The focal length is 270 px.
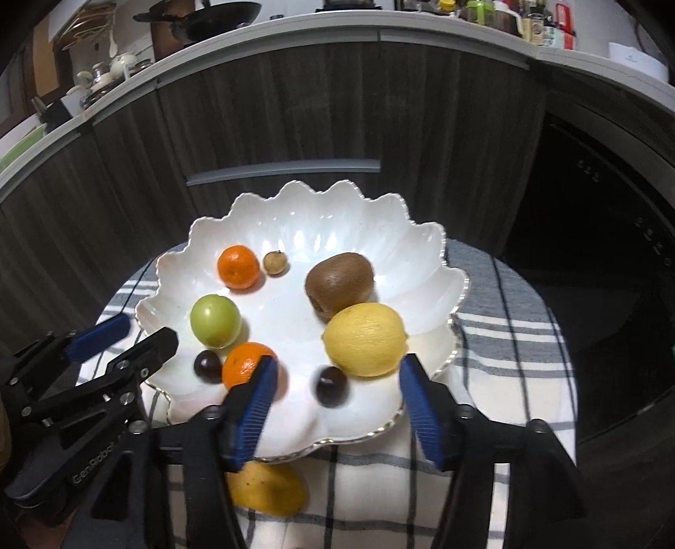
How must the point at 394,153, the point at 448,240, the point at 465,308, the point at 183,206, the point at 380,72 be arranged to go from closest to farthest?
1. the point at 465,308
2. the point at 448,240
3. the point at 380,72
4. the point at 394,153
5. the point at 183,206

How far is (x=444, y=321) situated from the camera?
17.8 cm

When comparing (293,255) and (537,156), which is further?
(537,156)

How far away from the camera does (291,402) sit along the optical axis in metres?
0.19

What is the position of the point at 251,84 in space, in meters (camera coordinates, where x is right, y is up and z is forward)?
(-0.202, 0.456, 0.498)

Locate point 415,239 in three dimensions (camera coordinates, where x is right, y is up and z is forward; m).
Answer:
(0.074, 0.034, 0.246)

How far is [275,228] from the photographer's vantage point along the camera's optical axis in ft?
1.00

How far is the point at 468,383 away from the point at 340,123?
1.949ft

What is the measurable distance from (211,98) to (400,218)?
1.994 feet

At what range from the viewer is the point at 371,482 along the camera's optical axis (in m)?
0.15

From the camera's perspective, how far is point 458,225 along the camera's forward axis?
727 millimetres

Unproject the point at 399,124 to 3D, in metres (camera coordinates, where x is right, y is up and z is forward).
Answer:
(0.144, 0.352, 0.548)

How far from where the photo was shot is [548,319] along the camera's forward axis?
0.23m

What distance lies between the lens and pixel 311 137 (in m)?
0.60

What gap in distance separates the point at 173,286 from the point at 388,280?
0.22 m

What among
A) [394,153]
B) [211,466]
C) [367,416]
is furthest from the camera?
[394,153]

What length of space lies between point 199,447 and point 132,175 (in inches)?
39.33

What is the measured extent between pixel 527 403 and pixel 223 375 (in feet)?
0.85

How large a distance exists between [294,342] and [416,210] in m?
0.60

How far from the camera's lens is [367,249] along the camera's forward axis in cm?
28.5

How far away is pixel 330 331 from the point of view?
0.19 meters

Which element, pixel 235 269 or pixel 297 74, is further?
pixel 297 74

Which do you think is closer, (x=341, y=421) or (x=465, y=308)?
(x=341, y=421)
